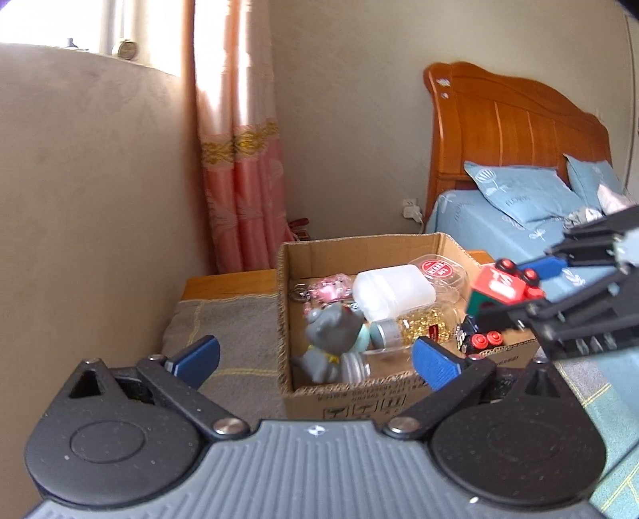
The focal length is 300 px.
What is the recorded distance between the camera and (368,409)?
0.220 m

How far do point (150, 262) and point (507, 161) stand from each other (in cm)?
152.6

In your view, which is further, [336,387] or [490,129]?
[490,129]

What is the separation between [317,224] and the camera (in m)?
1.414

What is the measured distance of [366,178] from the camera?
4.367 feet

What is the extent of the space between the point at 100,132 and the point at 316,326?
0.296 metres

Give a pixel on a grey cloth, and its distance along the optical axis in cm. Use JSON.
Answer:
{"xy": [236, 331], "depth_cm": 35.0}

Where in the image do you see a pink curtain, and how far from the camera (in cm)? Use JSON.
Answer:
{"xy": [240, 167], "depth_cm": 59.3}

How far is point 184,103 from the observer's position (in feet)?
1.677

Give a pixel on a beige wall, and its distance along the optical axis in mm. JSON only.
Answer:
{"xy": [96, 199], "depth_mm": 230}

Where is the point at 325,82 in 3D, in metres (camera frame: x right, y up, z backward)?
(0.040, 0.786, -1.079)

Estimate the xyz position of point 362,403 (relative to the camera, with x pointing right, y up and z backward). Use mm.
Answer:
(37, -105, -214)

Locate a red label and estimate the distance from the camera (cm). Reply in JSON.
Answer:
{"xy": [439, 269], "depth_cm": 37.4}

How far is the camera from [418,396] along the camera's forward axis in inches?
8.75

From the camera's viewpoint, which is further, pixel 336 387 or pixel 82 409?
pixel 336 387

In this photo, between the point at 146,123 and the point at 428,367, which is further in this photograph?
the point at 146,123

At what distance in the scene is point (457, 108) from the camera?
1080 mm

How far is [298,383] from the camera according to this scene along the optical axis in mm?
255

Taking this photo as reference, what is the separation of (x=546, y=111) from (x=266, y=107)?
1.543m

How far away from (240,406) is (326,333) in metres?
0.115

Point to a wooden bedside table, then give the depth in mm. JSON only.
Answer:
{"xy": [224, 283], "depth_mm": 452}

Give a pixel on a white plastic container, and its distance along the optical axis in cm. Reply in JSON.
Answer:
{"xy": [393, 293], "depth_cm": 31.8}

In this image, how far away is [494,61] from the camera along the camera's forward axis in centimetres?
106.0
